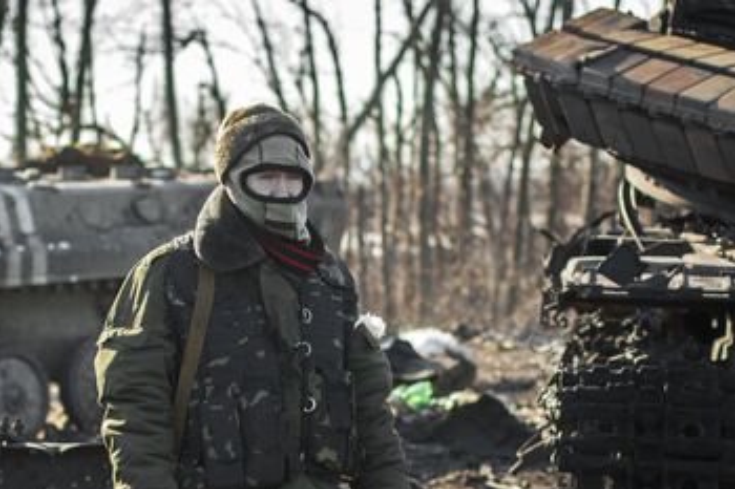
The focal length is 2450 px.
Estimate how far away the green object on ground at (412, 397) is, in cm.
1785.2
